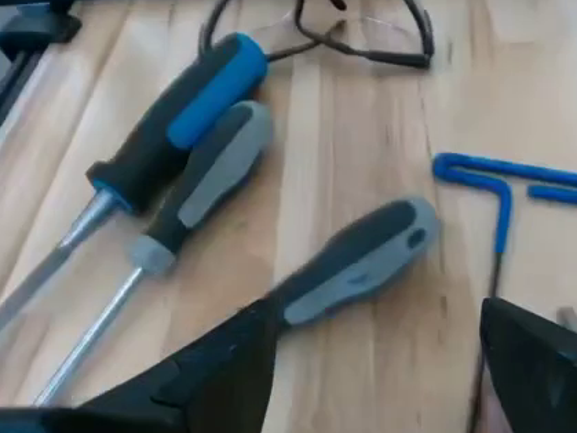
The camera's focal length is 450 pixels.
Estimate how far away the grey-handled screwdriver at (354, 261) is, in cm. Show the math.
Physical size ≈ 2.7 cm
Edges: (336, 234), (374, 291)
Apparent size = √((374 - 336)² + (291 - 234)²) = 69 px
Depth = focal length · physical size / apparent size = 450 · 2.7 / 69 = 17.6 cm
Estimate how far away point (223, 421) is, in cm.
6.9
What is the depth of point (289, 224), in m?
0.216
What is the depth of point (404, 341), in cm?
18.0
